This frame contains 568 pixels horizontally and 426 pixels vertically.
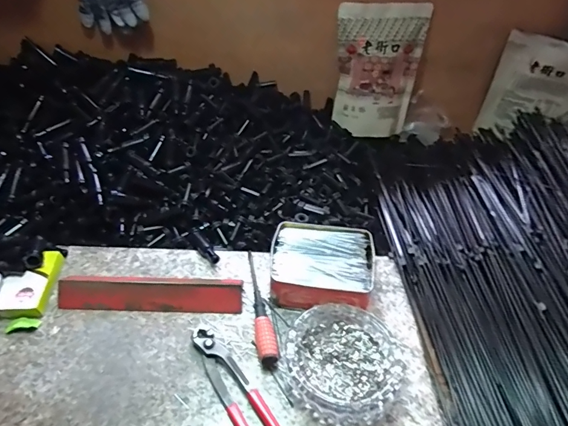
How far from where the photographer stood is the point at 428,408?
44.2cm

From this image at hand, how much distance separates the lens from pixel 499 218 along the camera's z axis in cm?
59.9

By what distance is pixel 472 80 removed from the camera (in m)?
0.80

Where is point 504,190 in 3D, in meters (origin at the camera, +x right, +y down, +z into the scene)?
(0.310, -0.032, 0.629)

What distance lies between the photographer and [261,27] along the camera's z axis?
0.73m

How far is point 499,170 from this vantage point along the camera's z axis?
660mm

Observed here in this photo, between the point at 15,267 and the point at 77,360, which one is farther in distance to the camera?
the point at 15,267

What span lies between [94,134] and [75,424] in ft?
1.40

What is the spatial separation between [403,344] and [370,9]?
0.52 meters

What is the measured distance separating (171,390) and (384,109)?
1.863ft

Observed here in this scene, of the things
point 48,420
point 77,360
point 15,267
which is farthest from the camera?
point 15,267

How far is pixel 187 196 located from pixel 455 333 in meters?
0.40

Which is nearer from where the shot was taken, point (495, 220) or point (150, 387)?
point (150, 387)

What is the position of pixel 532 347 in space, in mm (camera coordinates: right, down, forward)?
(267, 147, 482)

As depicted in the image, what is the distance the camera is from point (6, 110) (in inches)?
25.24

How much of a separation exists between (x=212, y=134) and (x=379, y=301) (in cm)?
37.9

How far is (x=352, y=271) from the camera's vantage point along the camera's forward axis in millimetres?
525

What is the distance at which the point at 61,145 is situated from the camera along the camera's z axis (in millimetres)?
622

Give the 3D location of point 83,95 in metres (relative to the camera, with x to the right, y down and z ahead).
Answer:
(-0.328, -0.191, 0.648)

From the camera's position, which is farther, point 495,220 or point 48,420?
point 495,220

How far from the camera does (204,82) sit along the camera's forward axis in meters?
0.72

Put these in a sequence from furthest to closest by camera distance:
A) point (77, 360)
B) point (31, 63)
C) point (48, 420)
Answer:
1. point (31, 63)
2. point (77, 360)
3. point (48, 420)

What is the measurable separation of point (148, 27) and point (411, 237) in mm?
552
